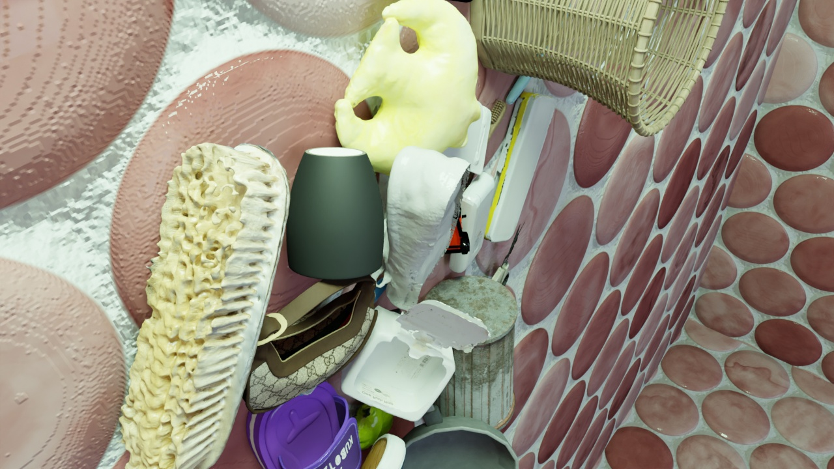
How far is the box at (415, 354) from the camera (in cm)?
64.9
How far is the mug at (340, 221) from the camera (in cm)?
53.1
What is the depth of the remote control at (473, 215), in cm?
75.7
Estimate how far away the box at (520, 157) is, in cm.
81.5
